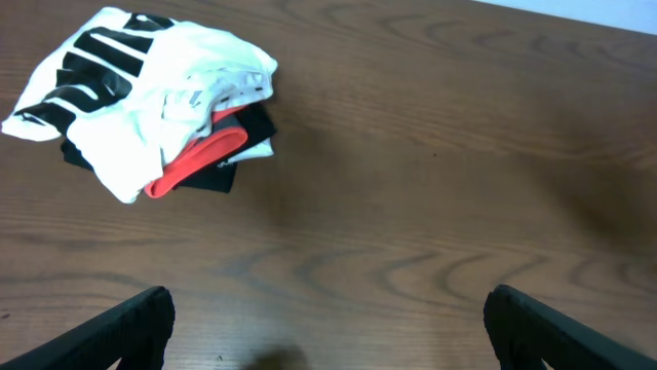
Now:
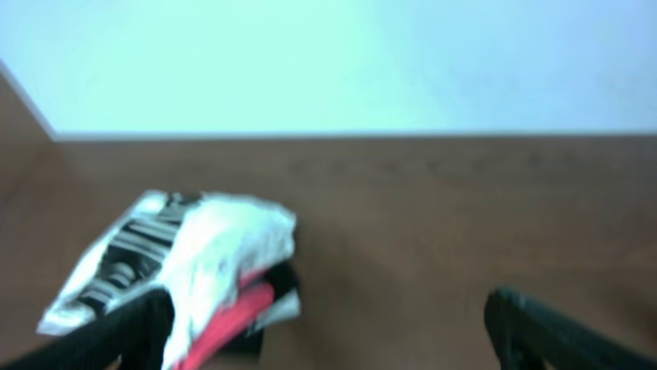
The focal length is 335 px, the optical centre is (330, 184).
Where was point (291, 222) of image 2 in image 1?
[272, 65]
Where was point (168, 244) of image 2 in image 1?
[138, 62]
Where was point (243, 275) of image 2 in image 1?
[219, 109]
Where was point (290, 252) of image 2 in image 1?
[268, 96]
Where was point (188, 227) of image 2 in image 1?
[160, 47]
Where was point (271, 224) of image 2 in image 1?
[252, 61]
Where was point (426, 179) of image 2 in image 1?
[420, 46]
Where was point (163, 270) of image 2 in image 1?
[133, 89]
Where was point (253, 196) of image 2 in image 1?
[232, 31]
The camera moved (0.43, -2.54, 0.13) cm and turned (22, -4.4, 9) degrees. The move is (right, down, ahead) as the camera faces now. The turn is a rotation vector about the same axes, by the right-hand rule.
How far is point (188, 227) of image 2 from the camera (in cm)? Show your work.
Match in image 1: (160, 47)
Lens distortion: small
With the camera's turn undone = (160, 47) rotated by (-22, 4.4, -9) degrees = (193, 207)
Shift in y = 207 - 227 = -20 px
Pixels from centre = 207 - 184 = 23 px
Depth = (focal length × move down - pixels from centre × move ahead) / shift = (335 × (-2.54) - 23 × 0.13) / (-20) = (-850.9 - 2.99) / (-20) = -853.89 / (-20) = 42.7 cm
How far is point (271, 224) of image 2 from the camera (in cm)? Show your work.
Match in image 1: (252, 61)
Lens distortion: small
With the camera's turn undone = (252, 61) rotated by (-22, 4.4, -9) degrees = (275, 206)
Shift in y = 206 - 224 = -18 px
Pixels from centre = 206 - 184 = 22 px
Depth = (focal length × move down - pixels from centre × move ahead) / shift = (335 × (-2.54) - 22 × 0.13) / (-18) = (-850.9 - 2.86) / (-18) = -853.76 / (-18) = 47.4 cm
